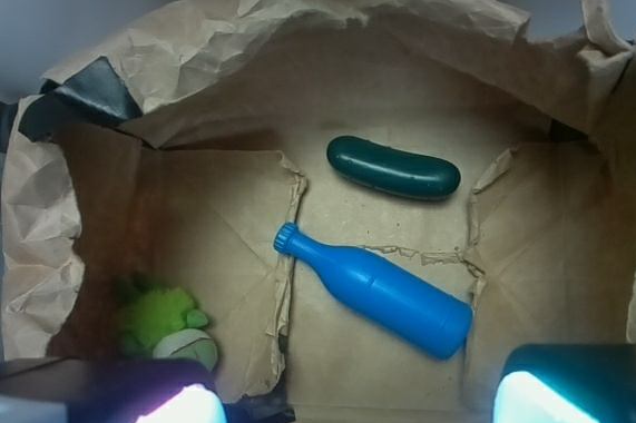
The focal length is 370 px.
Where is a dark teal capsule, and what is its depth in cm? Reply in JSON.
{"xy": [392, 168], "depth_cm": 19.1}
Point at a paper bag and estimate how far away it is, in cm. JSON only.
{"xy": [99, 237], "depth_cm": 18.9}
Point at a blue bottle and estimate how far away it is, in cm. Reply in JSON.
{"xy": [379, 294], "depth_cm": 18.3}
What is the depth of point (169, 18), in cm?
11.8
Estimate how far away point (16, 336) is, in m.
0.108
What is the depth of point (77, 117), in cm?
11.5
